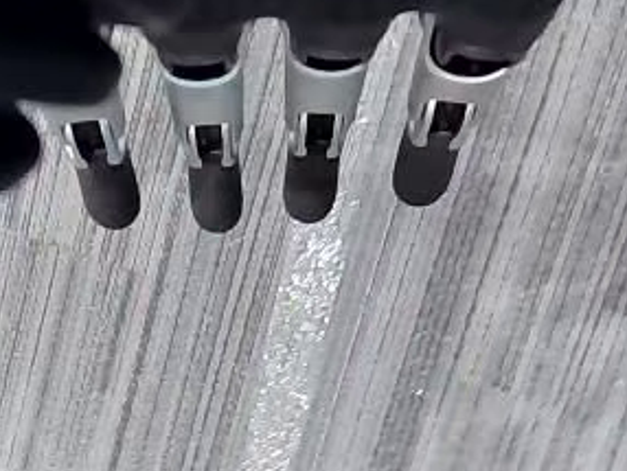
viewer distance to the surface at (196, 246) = 0.630 m.
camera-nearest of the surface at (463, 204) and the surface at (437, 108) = The surface at (437, 108).
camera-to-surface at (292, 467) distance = 0.585 m.
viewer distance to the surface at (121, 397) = 0.624 m.
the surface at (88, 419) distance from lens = 0.633 m.
